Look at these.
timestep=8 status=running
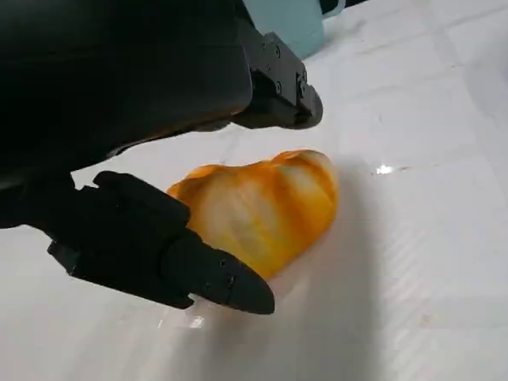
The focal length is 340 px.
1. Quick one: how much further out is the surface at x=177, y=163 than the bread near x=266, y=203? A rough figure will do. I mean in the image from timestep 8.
Something like 7 in.
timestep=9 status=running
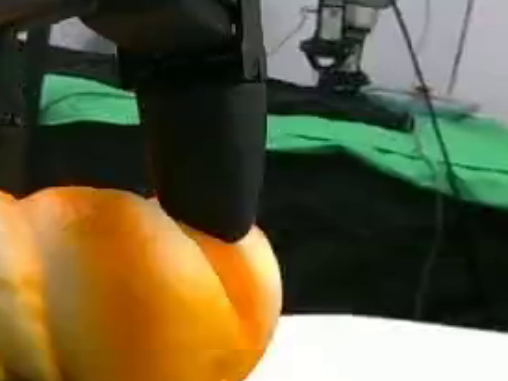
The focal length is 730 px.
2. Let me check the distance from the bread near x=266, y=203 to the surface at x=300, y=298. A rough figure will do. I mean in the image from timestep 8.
2 in
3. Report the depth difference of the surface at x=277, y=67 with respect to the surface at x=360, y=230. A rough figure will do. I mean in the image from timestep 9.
Around 49 in deeper.
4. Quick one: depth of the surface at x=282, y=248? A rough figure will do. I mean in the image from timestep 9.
31 in from the camera.
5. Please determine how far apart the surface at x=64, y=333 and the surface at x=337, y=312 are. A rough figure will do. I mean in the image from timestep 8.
~7 in
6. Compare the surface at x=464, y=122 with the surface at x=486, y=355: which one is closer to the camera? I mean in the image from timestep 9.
The surface at x=486, y=355 is closest.
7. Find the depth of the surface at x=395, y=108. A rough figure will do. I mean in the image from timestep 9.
It's 49 in away.
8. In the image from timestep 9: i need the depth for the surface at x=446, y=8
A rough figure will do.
I'd estimate 84 in.
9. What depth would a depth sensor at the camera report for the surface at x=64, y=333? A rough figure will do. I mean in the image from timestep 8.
Depth: 8 in.
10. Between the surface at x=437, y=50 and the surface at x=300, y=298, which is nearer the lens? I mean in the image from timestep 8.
The closer one is the surface at x=300, y=298.
